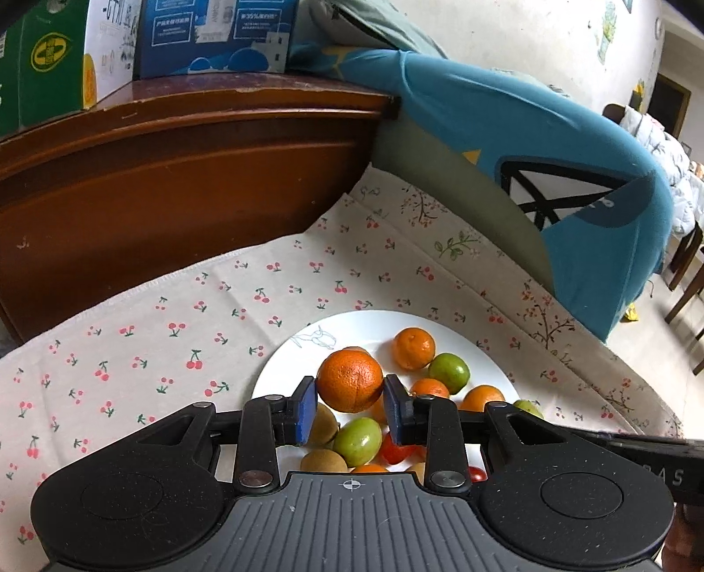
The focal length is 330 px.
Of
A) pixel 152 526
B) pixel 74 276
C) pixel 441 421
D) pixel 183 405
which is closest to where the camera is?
pixel 152 526

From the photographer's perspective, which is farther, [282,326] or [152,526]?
[282,326]

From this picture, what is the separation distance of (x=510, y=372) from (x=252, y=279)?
25.5cm

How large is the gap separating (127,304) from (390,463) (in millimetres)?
249

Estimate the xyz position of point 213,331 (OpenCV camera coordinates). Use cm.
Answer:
(-11.2, 2.3, 24.7)

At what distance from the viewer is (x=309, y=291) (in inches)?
12.02

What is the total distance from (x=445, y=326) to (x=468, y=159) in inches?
6.27

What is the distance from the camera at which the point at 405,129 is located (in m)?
0.322

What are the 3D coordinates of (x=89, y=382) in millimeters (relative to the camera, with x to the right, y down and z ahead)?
(-197, 59, 182)

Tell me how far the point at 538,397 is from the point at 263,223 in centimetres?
33.0

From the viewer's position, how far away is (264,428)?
3.27 inches

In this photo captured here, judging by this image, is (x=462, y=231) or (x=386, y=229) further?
(x=386, y=229)

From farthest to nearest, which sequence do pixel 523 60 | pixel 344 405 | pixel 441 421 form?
pixel 523 60 → pixel 344 405 → pixel 441 421

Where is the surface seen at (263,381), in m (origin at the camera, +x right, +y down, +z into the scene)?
(-0.060, 0.052, 0.212)

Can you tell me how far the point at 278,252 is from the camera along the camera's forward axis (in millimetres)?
325

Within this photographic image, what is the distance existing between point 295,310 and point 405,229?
13.7cm

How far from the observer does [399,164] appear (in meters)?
0.342

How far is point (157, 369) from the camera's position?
8.23 inches

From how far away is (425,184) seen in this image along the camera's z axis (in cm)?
32.0

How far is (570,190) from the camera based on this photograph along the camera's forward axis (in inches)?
8.04

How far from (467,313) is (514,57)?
110.1 cm

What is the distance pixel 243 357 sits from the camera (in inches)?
9.36

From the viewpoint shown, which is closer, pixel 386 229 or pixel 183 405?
pixel 183 405
